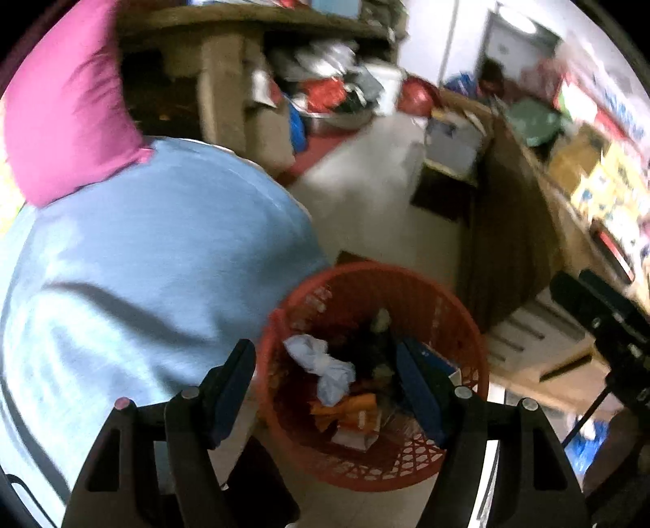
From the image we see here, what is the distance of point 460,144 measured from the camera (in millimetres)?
813

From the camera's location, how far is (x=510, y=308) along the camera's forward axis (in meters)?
0.29

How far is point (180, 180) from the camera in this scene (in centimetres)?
24.5

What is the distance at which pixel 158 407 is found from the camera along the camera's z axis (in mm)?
66

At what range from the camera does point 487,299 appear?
1.269 feet

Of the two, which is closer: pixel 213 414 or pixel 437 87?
pixel 213 414

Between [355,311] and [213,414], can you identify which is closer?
[213,414]

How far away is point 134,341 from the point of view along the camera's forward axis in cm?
14.2

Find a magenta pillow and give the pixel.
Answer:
(69, 110)

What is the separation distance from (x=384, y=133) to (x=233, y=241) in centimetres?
132.6

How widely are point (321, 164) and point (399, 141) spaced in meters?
0.53

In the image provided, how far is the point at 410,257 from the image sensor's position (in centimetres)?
73.6

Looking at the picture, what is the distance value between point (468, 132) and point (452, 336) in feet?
4.63

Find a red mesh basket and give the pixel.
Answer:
(459, 325)

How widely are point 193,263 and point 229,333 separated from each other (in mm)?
70

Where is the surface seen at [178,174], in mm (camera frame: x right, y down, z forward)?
(-182, -132, 251)

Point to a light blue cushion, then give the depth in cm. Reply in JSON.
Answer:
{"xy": [142, 284], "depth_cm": 17.5}

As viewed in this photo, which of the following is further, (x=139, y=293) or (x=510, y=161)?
(x=510, y=161)

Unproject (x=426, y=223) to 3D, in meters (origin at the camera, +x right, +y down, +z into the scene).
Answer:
(0.366, -0.203, 0.824)

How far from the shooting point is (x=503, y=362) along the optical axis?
0.37 m
